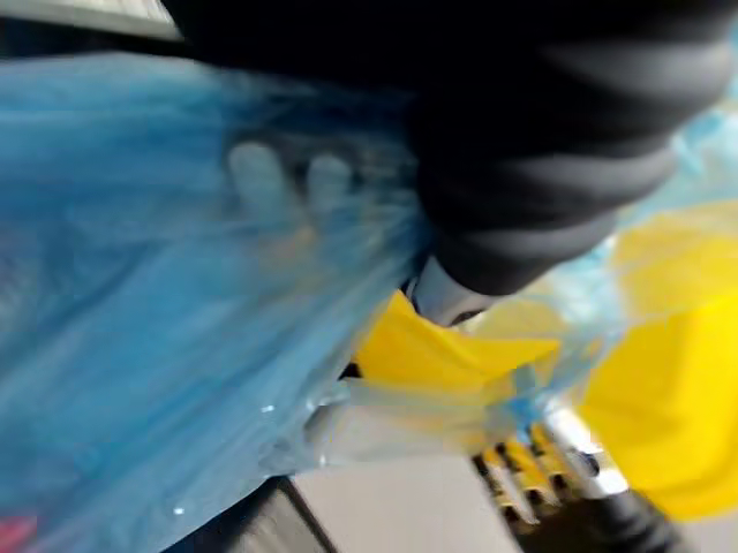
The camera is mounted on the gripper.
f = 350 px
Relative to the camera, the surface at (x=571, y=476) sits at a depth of six inches.
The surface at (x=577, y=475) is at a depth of six inches.
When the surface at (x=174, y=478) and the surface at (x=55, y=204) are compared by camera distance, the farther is the surface at (x=174, y=478).
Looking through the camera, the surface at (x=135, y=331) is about four inches away.
